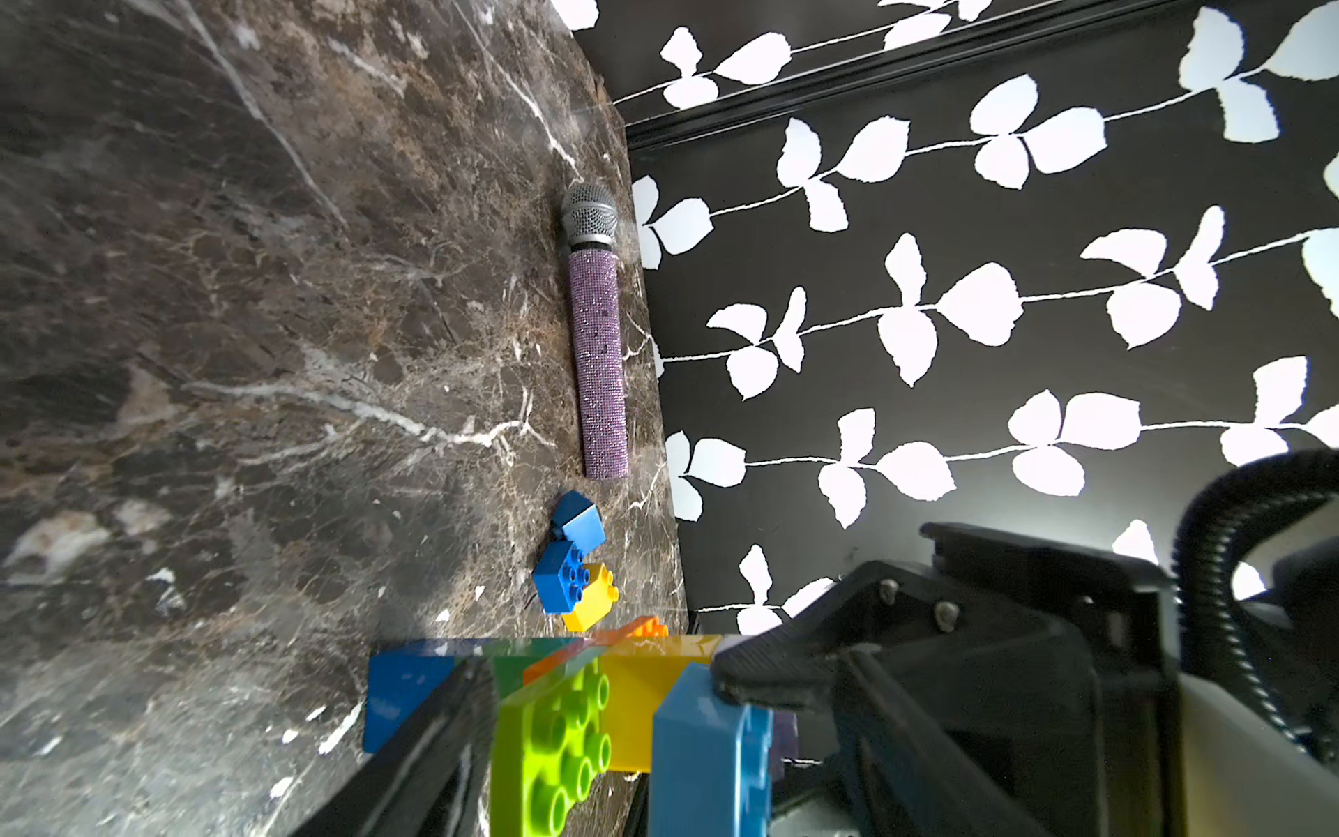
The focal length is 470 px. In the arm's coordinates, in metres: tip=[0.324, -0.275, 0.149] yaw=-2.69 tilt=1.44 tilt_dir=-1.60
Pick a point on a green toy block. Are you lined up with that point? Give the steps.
Green toy block: pixel (551, 745)
Spot straight below the gripper: (180, 693)
Gap right in the image ~ 0.022 m
Gap up in the image ~ -0.011 m
Image right, in the arm's axes = (cos(yaw), sin(yaw)) = (cos(-2.69), sin(-2.69)) = (-0.900, -0.436)
Image up, in the arm's axes = (-sin(yaw), cos(yaw)) = (0.436, -0.900)
Move = gap right * image right + gap up * image up = 0.022 * (-0.900, -0.436) + (-0.011) * (0.436, -0.900) = (-0.025, 0.000) m
Target = tip + move = (0.324, -0.275) + (-0.025, 0.000) = (0.299, -0.275) m
Length of the move = sqrt((-0.025)**2 + 0.000**2) = 0.025 m
Lined up (within 0.02 m)? 0.025 >= 0.02, so no
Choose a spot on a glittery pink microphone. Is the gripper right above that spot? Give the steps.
Glittery pink microphone: pixel (588, 204)
Spot straight below the gripper: (180, 693)
Gap right in the image ~ 0.104 m
Gap up in the image ~ 0.342 m
Image right, in the arm's axes = (cos(yaw), sin(yaw)) = (cos(-2.69), sin(-2.69)) = (-0.900, -0.436)
Image up, in the arm's axes = (-sin(yaw), cos(yaw)) = (0.436, -0.900)
Move = gap right * image right + gap up * image up = 0.104 * (-0.900, -0.436) + 0.342 * (0.436, -0.900) = (0.056, -0.353) m
Target = tip + move = (0.324, -0.275) + (0.056, -0.353) = (0.380, -0.628) m
Length of the move = sqrt(0.056**2 + (-0.353)**2) = 0.357 m
Lined up (within 0.02 m)? 0.357 >= 0.02, so no
